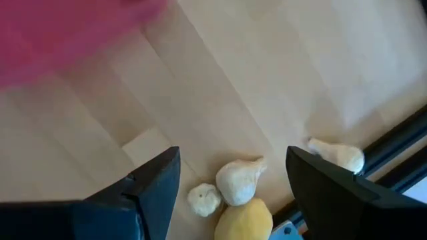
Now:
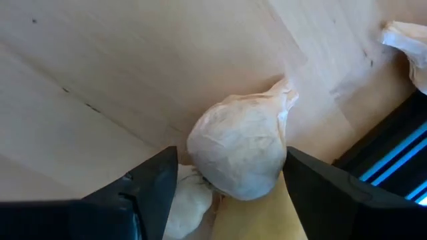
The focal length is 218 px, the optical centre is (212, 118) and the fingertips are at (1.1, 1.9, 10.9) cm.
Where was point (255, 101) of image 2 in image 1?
[248, 164]
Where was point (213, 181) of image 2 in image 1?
[223, 192]
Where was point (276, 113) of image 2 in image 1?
[255, 172]
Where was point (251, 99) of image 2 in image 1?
[246, 163]
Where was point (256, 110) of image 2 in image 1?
[247, 168]
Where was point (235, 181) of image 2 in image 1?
[232, 194]
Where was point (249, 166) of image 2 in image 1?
[240, 190]
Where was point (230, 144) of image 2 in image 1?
[233, 179]
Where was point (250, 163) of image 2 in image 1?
[240, 188]
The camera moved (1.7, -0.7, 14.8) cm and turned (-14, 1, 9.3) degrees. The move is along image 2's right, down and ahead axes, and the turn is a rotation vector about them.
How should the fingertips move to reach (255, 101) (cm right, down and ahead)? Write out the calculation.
Same point in image 1: (248, 164)
Lens distortion: small, but the point shifts too little to triangulate reliably
Estimated depth ≈ 9.9 cm
Right of the camera = (x - centre x) · depth / focal length = (255 - 212) · 9.9 / 218 = 2.0 cm
Down from the camera = (y - centre y) · depth / focal length = (101 - 118) · 9.9 / 218 = -0.8 cm
Offset = (right, down, depth) - fingertips = (2.0, -0.8, 9.9) - (1.1, 1.9, 10.9) = (0.9, -2.7, -1.0) cm
Between the fingers? no
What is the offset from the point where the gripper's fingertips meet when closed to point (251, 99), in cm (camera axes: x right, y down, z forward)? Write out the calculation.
Same point in image 1: (246, 163)
Lens distortion: small
With the camera's turn undone = (246, 163) rotated by (14, -1, -9.3) degrees = (244, 104)
Disparity in x = 244 - 251 = -7 px, too small to triangulate
Estimated depth ≈ 10.1 cm
Right of the camera = (x - centre x) · depth / focal length = (251 - 212) · 10.1 / 218 = 1.8 cm
Down from the camera = (y - centre y) · depth / focal length = (99 - 118) · 10.1 / 218 = -0.9 cm
Offset = (right, down, depth) - fingertips = (1.8, -0.9, 10.1) - (1.1, 1.9, 10.9) = (0.7, -2.8, -0.8) cm
Between the fingers? no
